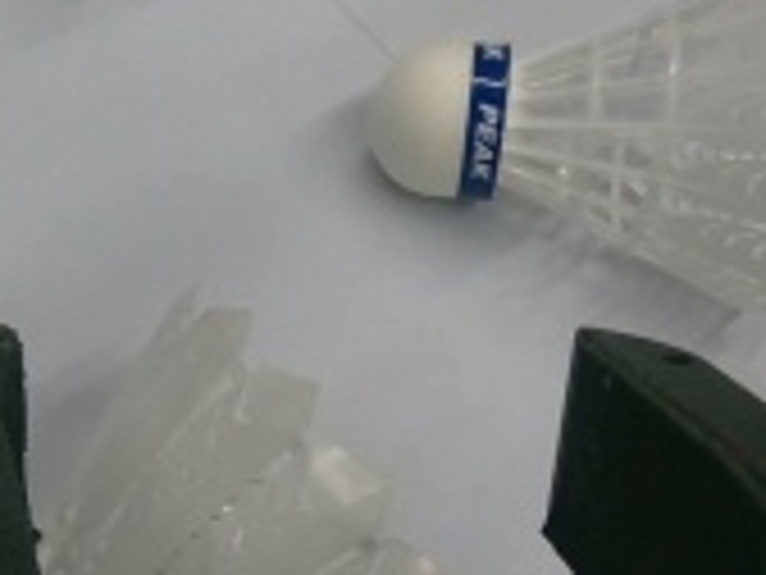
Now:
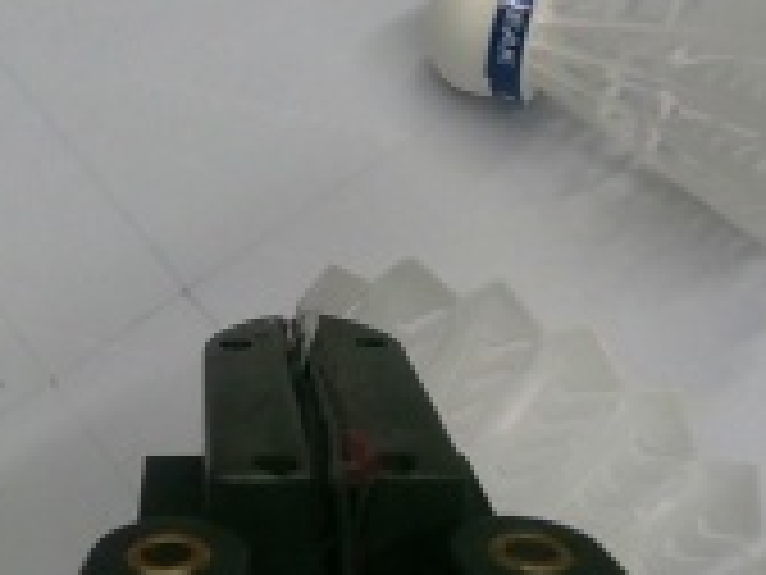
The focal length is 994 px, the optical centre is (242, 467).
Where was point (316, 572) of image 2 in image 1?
moved
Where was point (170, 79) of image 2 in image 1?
out of view
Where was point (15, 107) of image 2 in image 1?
out of view
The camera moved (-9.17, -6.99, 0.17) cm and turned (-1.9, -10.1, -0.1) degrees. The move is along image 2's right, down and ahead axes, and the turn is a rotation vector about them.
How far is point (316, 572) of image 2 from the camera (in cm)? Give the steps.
In image 1: it moved, so can't triangulate
Estimated depth ≈ 8.9 cm
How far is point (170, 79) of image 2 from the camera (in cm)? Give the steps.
In image 1: out of view, so can't triangulate
Estimated depth ≈ 20.1 cm
